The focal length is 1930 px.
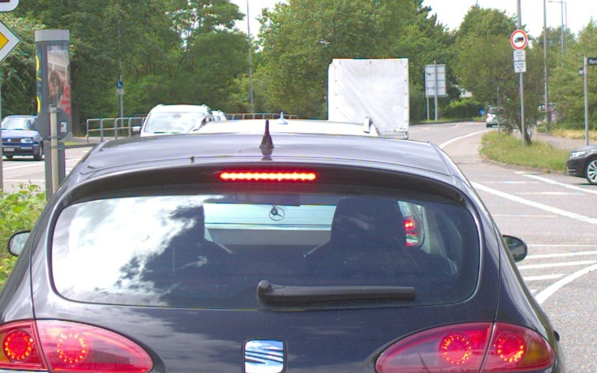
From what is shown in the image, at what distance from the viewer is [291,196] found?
5236 mm

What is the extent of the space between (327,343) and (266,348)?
192 mm

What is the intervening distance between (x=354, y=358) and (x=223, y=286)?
81 cm

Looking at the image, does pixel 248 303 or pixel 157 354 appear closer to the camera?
pixel 157 354

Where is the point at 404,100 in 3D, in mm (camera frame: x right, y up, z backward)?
(3040, 2466, -55351)

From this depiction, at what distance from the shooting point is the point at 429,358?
488 centimetres

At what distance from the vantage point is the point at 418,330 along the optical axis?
4893mm

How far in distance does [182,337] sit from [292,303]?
26.8 inches

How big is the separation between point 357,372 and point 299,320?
196 millimetres

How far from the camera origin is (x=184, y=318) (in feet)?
16.1

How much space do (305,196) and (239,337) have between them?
1.73ft

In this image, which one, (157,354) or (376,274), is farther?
(376,274)

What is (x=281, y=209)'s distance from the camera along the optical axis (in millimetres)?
5034

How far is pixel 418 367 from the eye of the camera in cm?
488

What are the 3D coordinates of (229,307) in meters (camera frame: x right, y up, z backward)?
(-0.19, -0.33, -5.29)

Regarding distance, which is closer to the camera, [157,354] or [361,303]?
[157,354]

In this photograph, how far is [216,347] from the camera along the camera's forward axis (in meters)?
4.97

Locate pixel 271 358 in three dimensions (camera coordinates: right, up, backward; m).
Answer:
(-0.07, -0.43, -4.84)

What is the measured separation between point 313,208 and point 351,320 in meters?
0.62

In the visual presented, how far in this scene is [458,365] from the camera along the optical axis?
15.7 feet

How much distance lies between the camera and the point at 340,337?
4.88 meters
